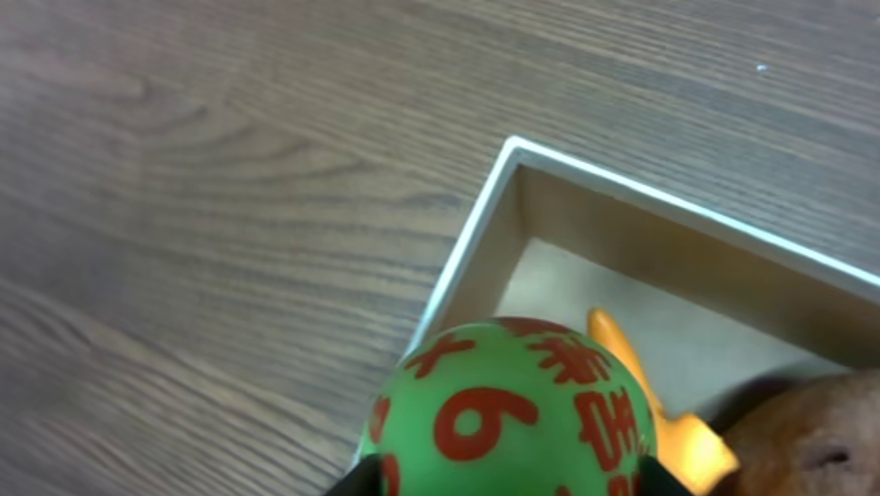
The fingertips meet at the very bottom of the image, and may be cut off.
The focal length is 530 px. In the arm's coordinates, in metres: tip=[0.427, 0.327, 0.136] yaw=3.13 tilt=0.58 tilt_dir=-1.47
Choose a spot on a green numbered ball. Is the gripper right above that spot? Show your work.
Green numbered ball: at (511, 432)
Spot straight below the gripper: (502, 487)
Error right in the picture ~ 0.003 m
Error up in the picture ~ 0.012 m
Picture right, in the arm's axes = (cos(yaw), sin(yaw)) = (cos(3.13), sin(3.13)) = (-1.000, 0.012)
Picture up, in the arm's axes = (-sin(yaw), cos(yaw)) = (-0.012, -1.000)
Move = error right * picture right + error up * picture up = 0.003 * (-1.000, 0.012) + 0.012 * (-0.012, -1.000) = (-0.003, -0.012) m
Goal = tip + move = (0.427, 0.327) + (-0.003, -0.012) = (0.424, 0.315) m
Distance to move = sqrt((-0.003)**2 + (-0.012)**2) = 0.012 m
Lined up (within 0.02 m)? 0.012 < 0.02, so yes
